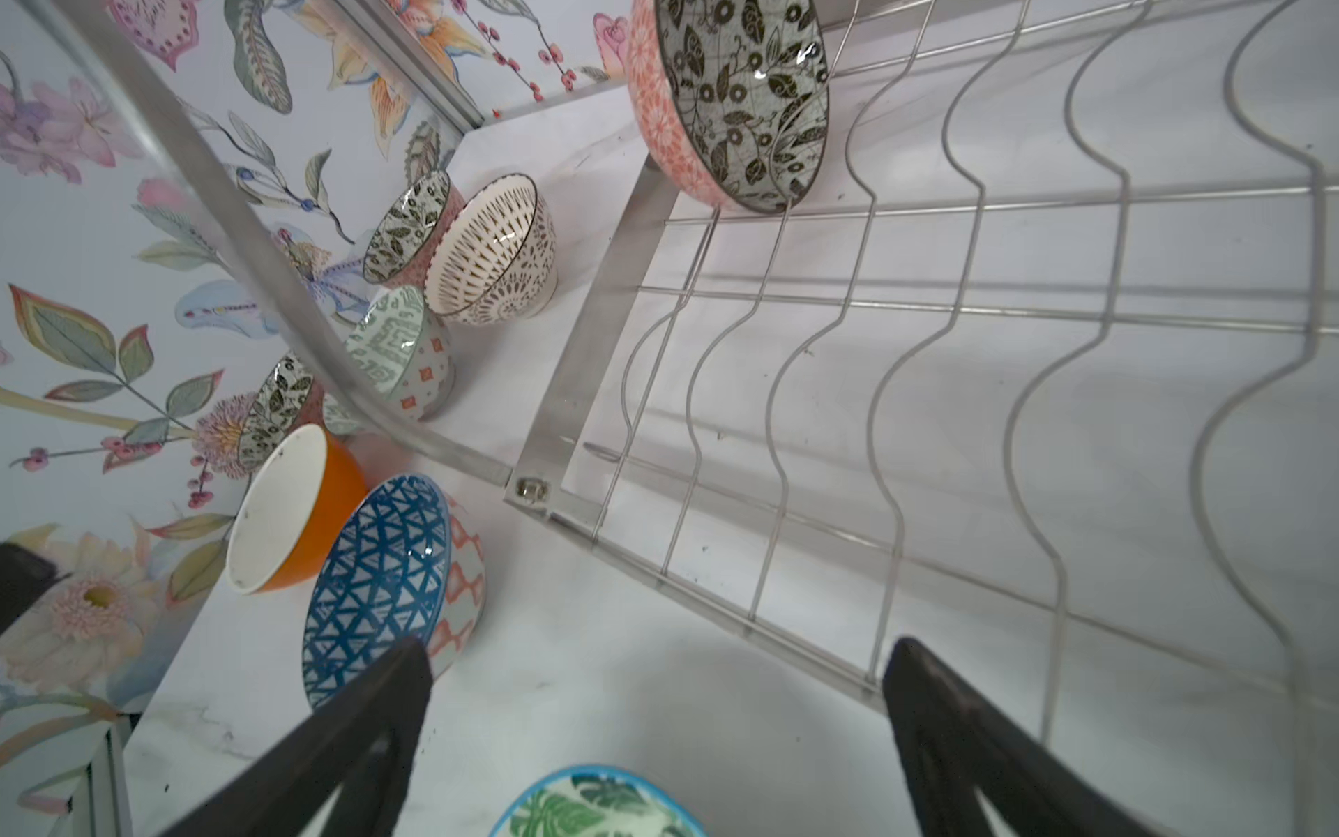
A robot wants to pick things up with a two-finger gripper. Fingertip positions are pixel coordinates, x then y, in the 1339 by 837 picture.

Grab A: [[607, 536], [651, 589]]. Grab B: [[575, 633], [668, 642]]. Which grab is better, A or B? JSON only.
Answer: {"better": "A", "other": "misses"}

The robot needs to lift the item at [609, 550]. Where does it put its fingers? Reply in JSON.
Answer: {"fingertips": [[616, 628], [662, 511]]}

